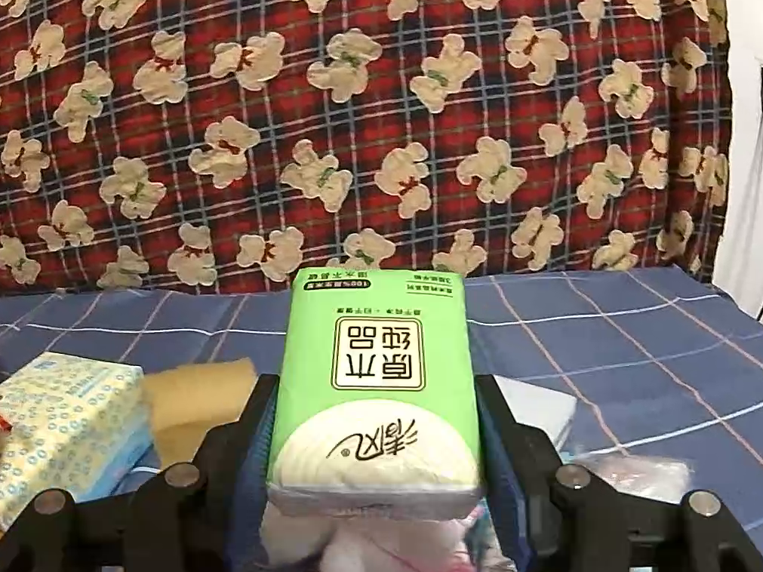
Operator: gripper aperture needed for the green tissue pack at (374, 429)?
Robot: Roughly 0.047 metres.
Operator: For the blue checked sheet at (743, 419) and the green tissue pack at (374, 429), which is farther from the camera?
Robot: The blue checked sheet.
